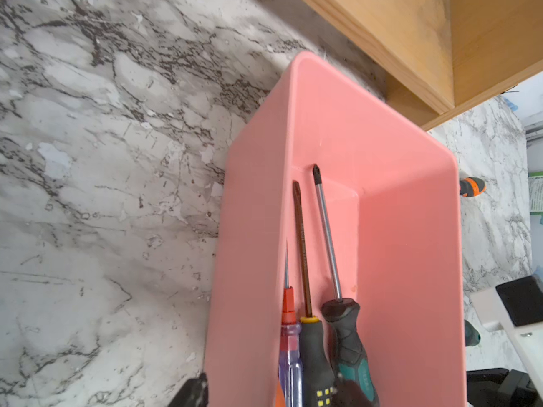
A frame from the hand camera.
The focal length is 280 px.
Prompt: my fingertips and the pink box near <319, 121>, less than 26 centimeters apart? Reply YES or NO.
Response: YES

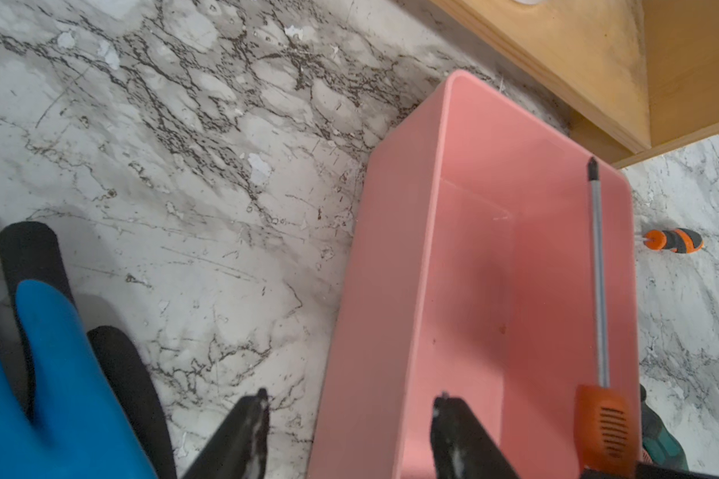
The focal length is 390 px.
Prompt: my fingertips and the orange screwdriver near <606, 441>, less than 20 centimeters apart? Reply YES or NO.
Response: YES

